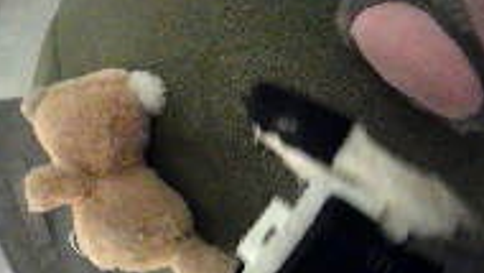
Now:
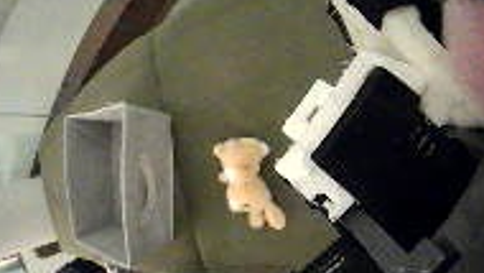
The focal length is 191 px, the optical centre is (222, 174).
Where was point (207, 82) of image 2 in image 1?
[88, 22]
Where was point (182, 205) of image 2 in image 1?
hidden
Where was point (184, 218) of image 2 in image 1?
hidden
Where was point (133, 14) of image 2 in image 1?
hidden
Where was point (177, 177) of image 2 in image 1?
hidden
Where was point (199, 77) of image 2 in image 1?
[82, 21]
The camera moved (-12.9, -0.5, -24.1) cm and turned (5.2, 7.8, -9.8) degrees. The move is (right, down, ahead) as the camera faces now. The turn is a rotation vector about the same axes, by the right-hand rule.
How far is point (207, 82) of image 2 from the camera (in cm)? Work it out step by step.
Same point in image 1: (88, 22)
Lens distortion: too large to triangulate
Depth ~ 40.7 cm
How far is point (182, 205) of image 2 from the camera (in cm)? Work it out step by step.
Same point in image 1: hidden, so can't triangulate
Depth ~ 48.1 cm
